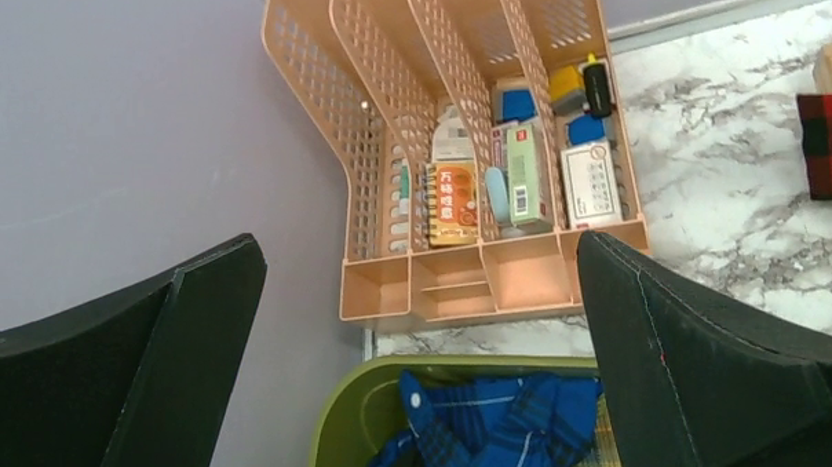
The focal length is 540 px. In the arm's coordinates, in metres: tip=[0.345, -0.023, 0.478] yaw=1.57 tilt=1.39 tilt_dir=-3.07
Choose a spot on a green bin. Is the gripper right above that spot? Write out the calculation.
Green bin: at (338, 429)
Where the gripper would land: (607, 402)
Error right in the picture: about -0.217 m
Error up in the picture: about -0.024 m
Picture right, in the arm's axes = (cos(yaw), sin(yaw)) = (cos(1.57), sin(1.57)) = (0.001, 1.000)
Picture up, in the arm's axes = (-sin(yaw), cos(yaw)) = (-1.000, 0.001)
Move = error right * picture right + error up * picture up = -0.217 * (0.001, 1.000) + (-0.024) * (-1.000, 0.001) = (0.024, -0.217) m
Target = tip + move = (0.345, -0.023) + (0.024, -0.217) = (0.369, -0.240) m
Length of the move = sqrt(0.024^2 + (-0.217)^2) = 0.218 m
Lined up (within 0.02 m)? 0.218 >= 0.02, so no
